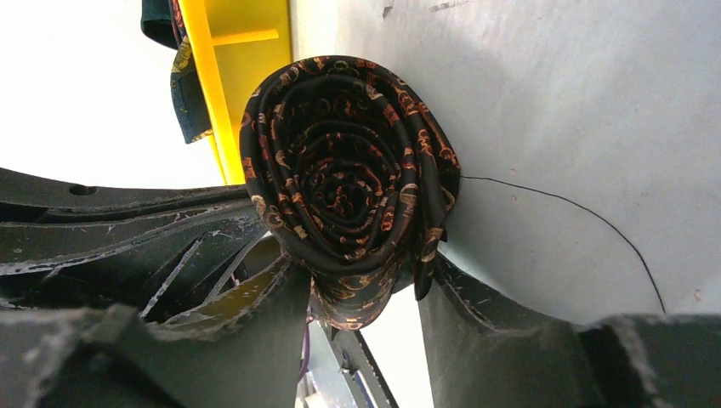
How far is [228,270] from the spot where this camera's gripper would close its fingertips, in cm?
7.1

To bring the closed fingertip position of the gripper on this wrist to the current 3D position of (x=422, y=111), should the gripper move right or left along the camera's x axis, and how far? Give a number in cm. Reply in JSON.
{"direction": "right", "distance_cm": 2.0}

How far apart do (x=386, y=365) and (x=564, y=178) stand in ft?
0.719

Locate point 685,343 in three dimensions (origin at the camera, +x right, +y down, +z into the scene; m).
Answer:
(0.028, 0.012, 0.032)

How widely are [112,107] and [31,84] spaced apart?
0.085 m

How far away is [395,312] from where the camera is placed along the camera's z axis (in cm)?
21.7

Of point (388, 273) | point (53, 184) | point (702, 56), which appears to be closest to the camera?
point (702, 56)

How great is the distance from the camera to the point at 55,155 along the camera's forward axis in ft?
1.693

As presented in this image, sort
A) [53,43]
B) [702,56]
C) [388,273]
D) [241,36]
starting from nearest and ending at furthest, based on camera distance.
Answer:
[702,56] → [388,273] → [241,36] → [53,43]

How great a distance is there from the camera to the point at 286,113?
0.126 meters

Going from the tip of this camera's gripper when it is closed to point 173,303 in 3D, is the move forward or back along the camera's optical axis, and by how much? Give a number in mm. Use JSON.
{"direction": "forward", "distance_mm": 24}

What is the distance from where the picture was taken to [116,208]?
0.483ft

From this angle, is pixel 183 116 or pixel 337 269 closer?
pixel 337 269

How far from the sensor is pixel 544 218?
9.7 centimetres

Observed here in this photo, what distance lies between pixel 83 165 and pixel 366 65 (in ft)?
1.941

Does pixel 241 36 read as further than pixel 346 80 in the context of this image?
Yes

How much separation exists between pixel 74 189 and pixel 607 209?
187mm

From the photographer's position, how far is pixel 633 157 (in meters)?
0.072

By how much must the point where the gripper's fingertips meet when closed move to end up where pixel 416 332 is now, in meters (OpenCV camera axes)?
(0.029, 0.052, 0.049)

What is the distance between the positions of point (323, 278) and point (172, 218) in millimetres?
79

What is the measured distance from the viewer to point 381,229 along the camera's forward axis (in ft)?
0.358

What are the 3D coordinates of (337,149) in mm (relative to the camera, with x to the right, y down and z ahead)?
(-10, -21, 138)

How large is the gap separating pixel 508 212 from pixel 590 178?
29mm

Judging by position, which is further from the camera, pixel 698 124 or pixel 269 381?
pixel 269 381

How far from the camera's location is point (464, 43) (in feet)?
0.342

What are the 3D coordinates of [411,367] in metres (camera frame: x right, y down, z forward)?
(0.029, 0.099, 0.221)

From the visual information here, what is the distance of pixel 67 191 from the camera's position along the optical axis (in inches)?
5.75
